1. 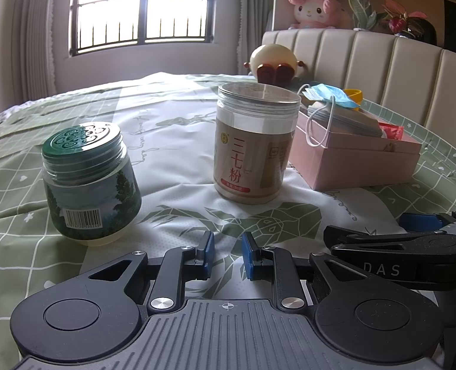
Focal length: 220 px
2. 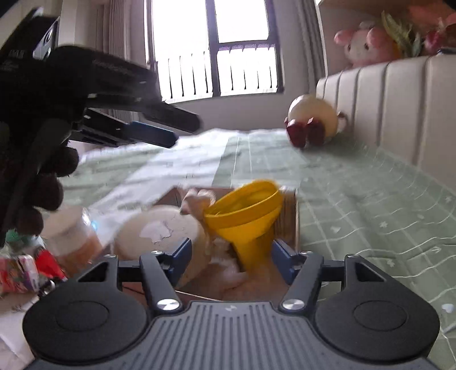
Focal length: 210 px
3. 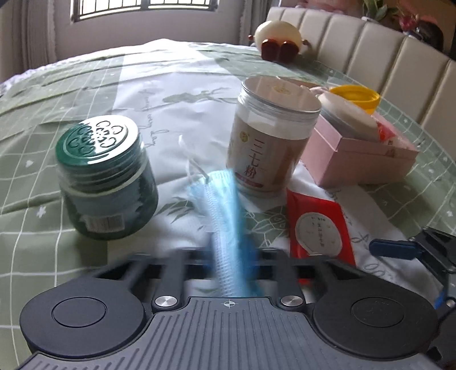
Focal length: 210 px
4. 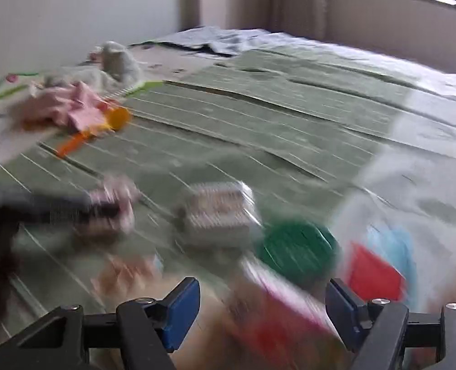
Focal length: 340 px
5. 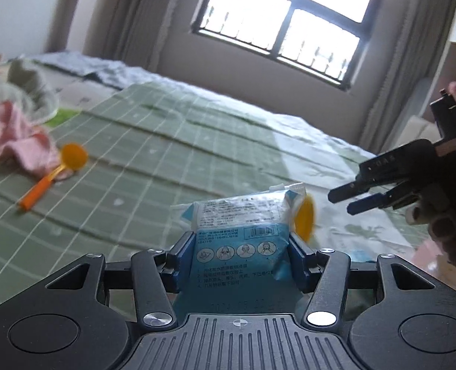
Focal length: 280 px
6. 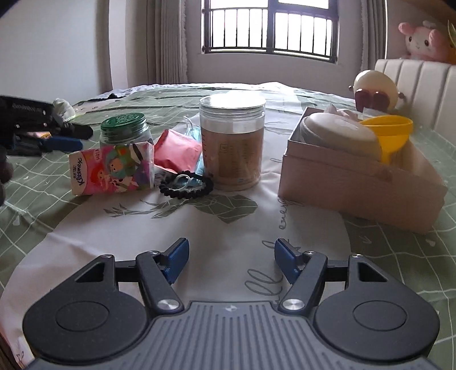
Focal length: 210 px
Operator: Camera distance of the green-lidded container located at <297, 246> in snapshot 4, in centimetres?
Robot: 24.7
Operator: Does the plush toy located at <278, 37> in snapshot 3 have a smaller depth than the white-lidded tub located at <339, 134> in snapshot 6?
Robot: No
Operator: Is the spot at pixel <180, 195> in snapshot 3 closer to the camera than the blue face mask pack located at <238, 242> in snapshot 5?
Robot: No
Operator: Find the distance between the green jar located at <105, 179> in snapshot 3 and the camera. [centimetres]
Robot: 11.5
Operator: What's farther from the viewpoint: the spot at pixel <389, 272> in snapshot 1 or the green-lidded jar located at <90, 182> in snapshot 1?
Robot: green-lidded jar located at <90, 182> in snapshot 1
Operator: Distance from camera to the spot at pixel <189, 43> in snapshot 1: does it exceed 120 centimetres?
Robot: Yes
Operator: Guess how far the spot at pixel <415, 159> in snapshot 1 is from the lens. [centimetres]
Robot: 23.7
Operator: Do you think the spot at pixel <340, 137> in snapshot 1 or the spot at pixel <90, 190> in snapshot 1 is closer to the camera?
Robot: spot at pixel <90, 190> in snapshot 1
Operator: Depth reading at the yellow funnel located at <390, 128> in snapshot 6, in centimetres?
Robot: 20.3
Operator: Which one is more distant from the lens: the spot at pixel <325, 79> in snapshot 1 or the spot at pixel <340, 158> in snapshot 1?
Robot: spot at pixel <325, 79> in snapshot 1
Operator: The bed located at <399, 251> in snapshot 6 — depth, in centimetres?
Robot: 15.3
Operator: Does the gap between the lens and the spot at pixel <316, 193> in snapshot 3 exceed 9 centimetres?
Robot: Yes
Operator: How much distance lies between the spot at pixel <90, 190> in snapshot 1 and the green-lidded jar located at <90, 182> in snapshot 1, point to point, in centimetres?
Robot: 0.5
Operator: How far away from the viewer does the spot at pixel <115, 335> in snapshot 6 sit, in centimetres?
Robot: 4.0
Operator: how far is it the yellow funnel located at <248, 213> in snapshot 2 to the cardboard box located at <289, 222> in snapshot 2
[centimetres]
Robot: 9.0
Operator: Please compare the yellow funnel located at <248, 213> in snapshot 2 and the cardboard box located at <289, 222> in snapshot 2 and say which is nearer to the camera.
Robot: yellow funnel
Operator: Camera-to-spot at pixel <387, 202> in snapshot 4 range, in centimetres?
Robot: 40.2
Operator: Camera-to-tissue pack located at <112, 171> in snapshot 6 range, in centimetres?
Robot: 21.5
